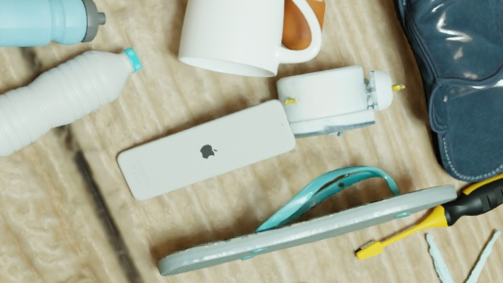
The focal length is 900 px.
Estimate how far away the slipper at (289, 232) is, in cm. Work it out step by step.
Edges: (157, 268), (457, 193)
Real span parallel to the image plane: about 27.1 cm
Span in pixels = sqrt((457 - 157)^2 + (268 - 193)^2) = 309 px
Depth = focal length * real span / span in pixels = 900 * 27.1 / 309 = 78.9 cm
